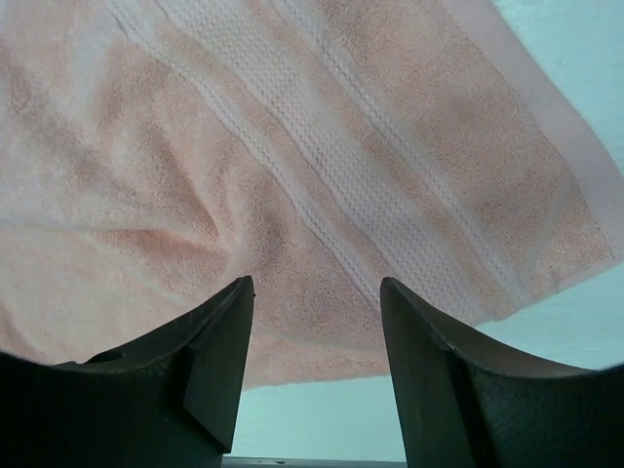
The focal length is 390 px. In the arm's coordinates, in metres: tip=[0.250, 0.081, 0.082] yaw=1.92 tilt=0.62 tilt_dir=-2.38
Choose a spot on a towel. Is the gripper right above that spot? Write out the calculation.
Towel: pixel (322, 148)
Going straight down, the gripper lands at: (353, 233)
Error right in the picture ≈ -0.017 m
Error up in the picture ≈ 0.047 m
Picture right, in the arm's axes = (cos(yaw), sin(yaw)) = (cos(1.92), sin(1.92)) = (-0.342, 0.940)
Picture up, in the arm's axes = (-sin(yaw), cos(yaw)) = (-0.940, -0.342)
Move = error right · picture right + error up · picture up = -0.017 · (-0.342, 0.940) + 0.047 · (-0.940, -0.342) = (-0.038, -0.032) m
Target = tip + move = (0.250, 0.081) + (-0.038, -0.032) = (0.212, 0.049) m
Length of the move = √((-0.038)² + (-0.032)²) = 0.050 m
Lined up (within 0.02 m)? 0.050 ≥ 0.02, so no
